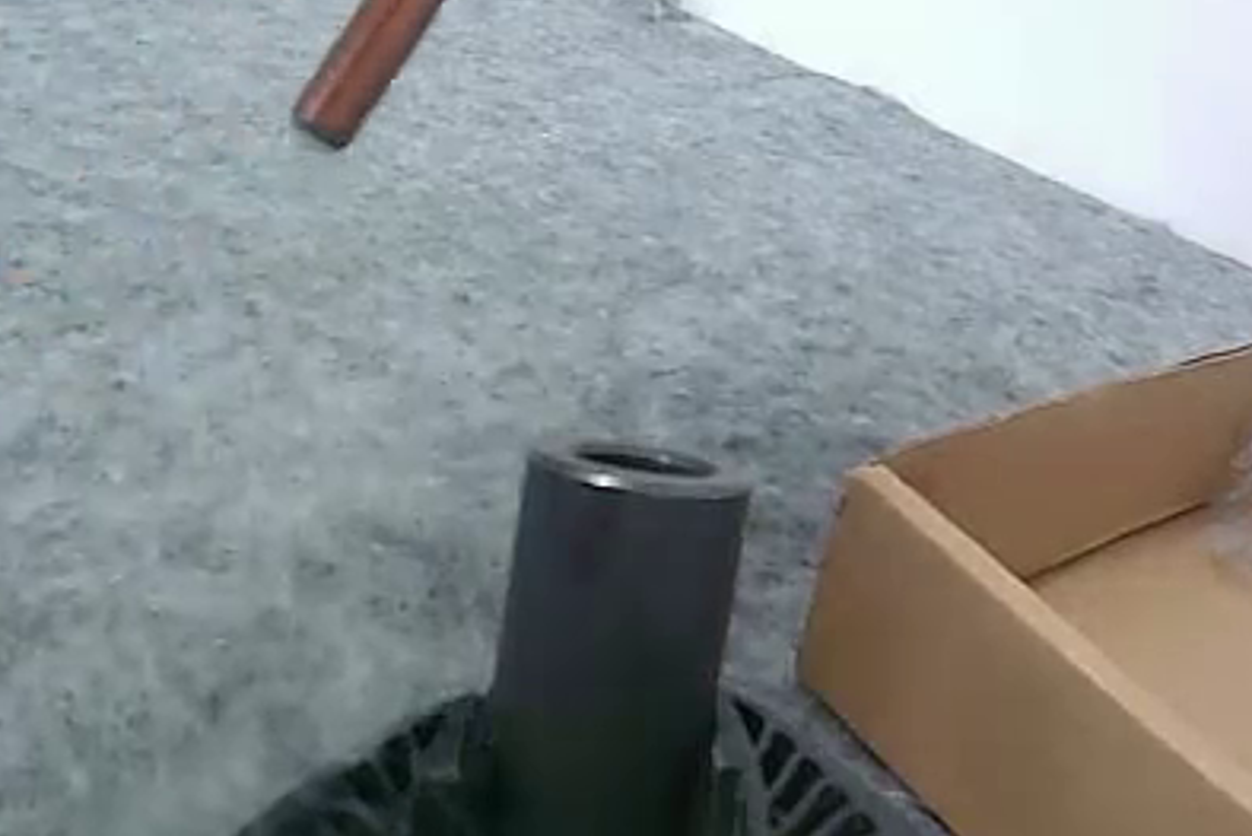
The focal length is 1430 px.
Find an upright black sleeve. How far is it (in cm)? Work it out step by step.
Position in the image: (608, 662)
Edge pixels: (496, 661), (716, 694)
Span in the image = √((716 - 496)² + (694 - 661)²) = 222 px
Real span ≈ 1.9 cm
Distance = focal length × real span / span in the image = 1430 × 1.9 / 222 = 12.2 cm
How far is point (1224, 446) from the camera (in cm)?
32.7
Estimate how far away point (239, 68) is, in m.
0.410
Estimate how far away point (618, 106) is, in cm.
45.7
